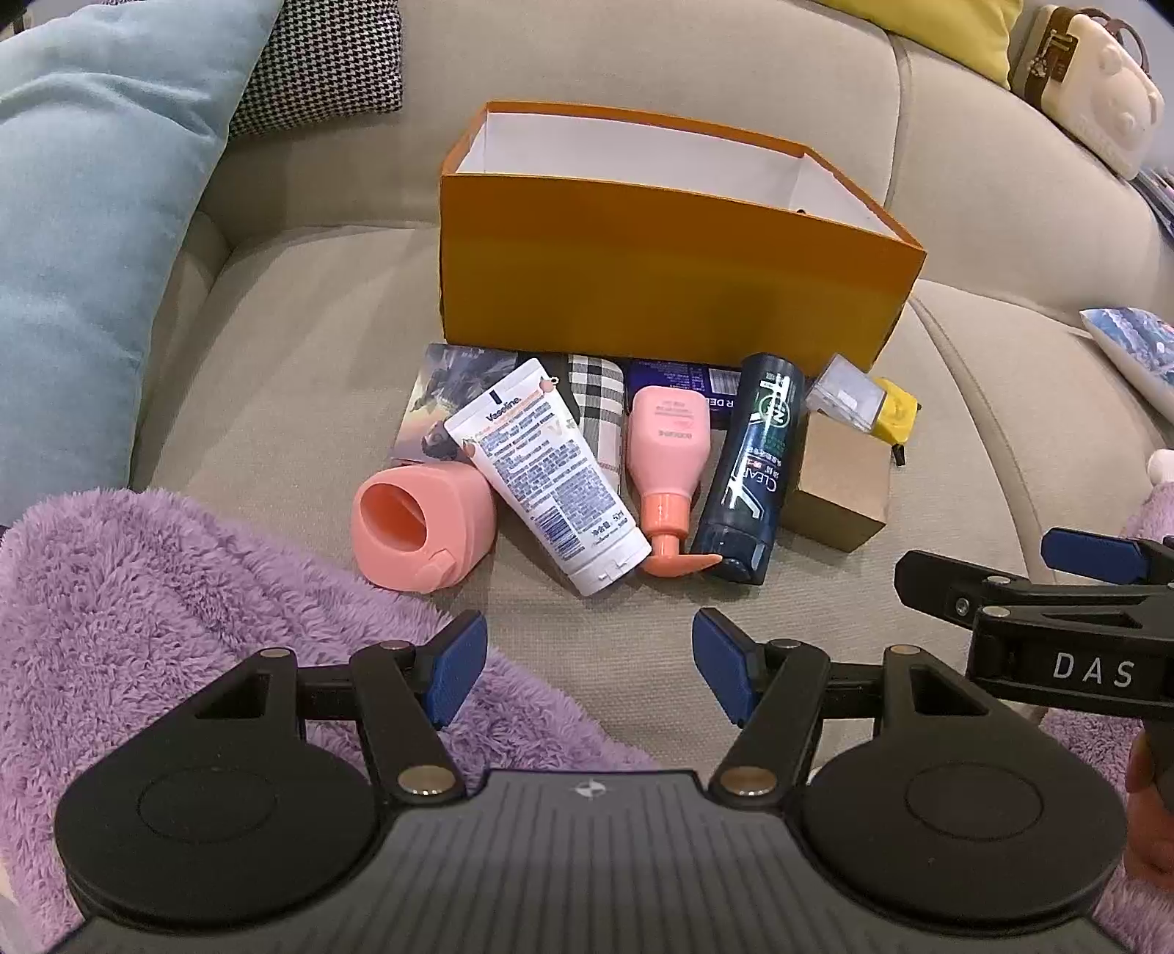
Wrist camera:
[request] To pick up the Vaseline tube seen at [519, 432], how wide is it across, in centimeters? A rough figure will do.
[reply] 5
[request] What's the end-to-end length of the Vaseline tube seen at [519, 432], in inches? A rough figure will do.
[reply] 5
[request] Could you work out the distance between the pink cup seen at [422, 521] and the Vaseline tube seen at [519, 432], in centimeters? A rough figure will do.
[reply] 7
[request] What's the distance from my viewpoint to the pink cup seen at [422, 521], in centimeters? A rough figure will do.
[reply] 22
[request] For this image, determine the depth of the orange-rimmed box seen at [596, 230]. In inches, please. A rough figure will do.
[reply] 10
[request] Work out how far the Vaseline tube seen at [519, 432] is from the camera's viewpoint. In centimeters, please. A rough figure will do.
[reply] 27
